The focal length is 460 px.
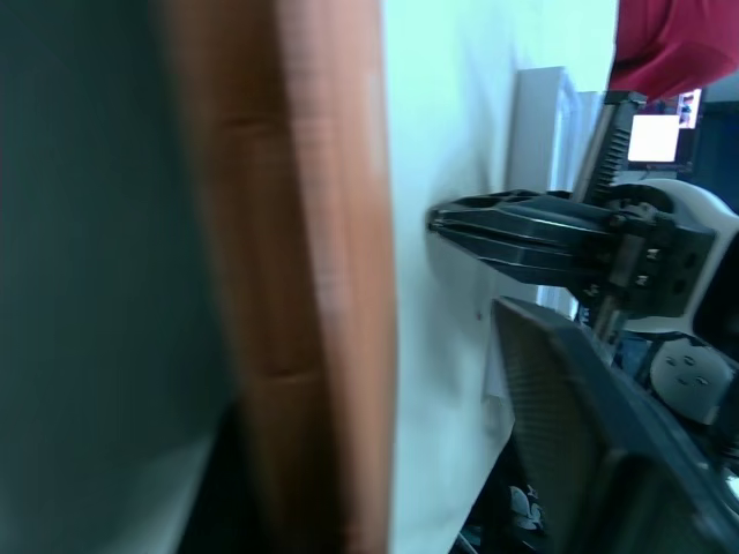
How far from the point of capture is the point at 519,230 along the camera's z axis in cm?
14.9

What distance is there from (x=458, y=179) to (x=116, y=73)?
4.61 inches

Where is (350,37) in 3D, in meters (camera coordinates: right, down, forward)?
(-0.003, -0.035, 0.065)

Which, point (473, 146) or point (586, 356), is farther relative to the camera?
point (473, 146)

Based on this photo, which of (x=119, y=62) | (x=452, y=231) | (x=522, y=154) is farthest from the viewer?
(x=522, y=154)

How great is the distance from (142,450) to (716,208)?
19.6cm

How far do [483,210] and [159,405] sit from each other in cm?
11.1

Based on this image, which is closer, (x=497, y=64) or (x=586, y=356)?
(x=586, y=356)

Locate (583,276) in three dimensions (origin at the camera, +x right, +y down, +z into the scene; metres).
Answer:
(0.079, -0.002, 0.168)

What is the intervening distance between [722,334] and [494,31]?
14.1 cm

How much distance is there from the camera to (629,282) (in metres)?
0.163

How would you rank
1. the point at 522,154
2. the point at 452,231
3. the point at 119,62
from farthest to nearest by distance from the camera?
the point at 522,154, the point at 452,231, the point at 119,62

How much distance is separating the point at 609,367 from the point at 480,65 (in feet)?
0.439

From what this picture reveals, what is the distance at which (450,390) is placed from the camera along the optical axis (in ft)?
0.630

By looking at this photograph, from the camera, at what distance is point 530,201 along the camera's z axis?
0.499 feet

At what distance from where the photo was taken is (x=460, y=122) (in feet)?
0.507

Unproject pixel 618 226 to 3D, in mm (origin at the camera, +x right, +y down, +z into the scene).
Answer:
(89, -19, 161)

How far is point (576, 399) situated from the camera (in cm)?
6.2

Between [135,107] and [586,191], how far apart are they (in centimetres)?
17.6

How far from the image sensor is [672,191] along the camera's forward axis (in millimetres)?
175

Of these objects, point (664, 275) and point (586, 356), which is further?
point (664, 275)

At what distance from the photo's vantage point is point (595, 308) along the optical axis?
17.7 cm

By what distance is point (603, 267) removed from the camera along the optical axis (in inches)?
6.61
